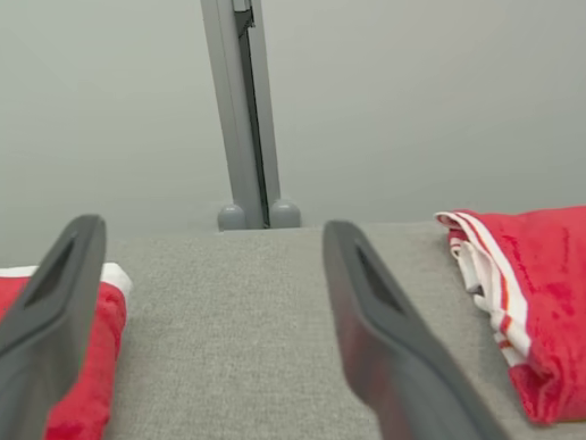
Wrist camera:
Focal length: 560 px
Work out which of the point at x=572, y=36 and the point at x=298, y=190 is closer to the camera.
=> The point at x=572, y=36
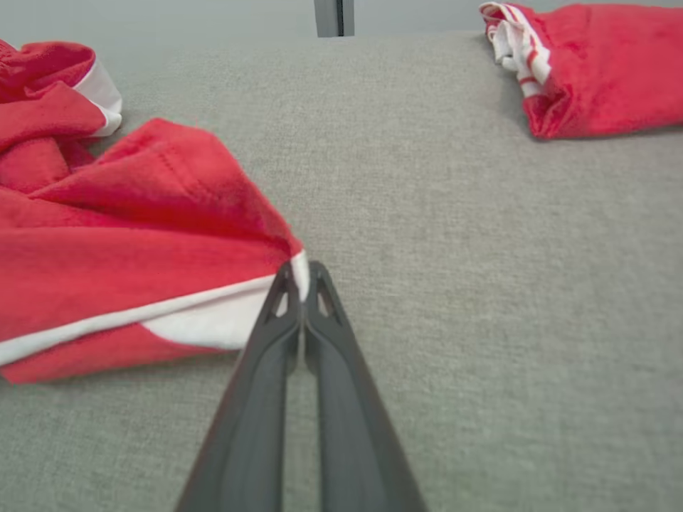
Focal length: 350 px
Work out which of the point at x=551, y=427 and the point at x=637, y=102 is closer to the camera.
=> The point at x=551, y=427
